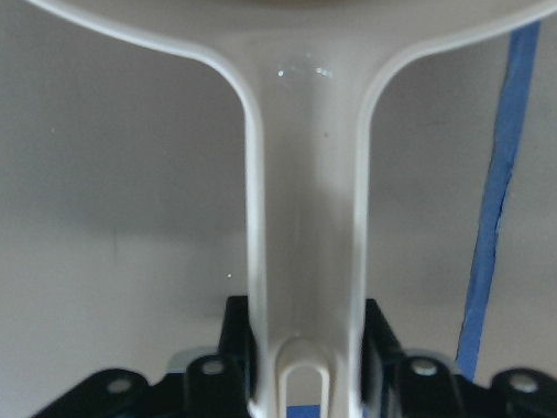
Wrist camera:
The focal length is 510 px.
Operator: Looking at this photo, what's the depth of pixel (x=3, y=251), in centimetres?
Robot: 19.1 centimetres
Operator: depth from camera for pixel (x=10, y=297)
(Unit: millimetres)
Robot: 197 millimetres
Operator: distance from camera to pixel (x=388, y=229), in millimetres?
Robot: 201 millimetres
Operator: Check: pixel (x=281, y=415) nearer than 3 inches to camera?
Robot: no
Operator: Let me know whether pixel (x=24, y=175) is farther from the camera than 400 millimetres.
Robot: no
